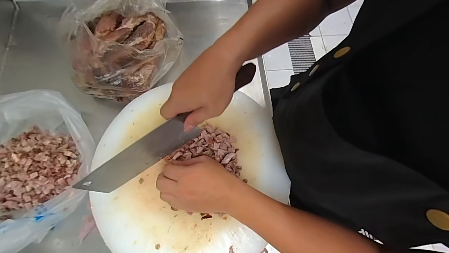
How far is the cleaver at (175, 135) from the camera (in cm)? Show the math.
Endpoints: (82, 190), (256, 68)
Real span ≈ 32.9 cm
Apparent span = √((256 − 82)² + (190 − 68)²) = 213 px
Focal length ≈ 200 px
Depth = focal length × real span / apparent span = 200 × 32.9 / 213 = 30.9 cm
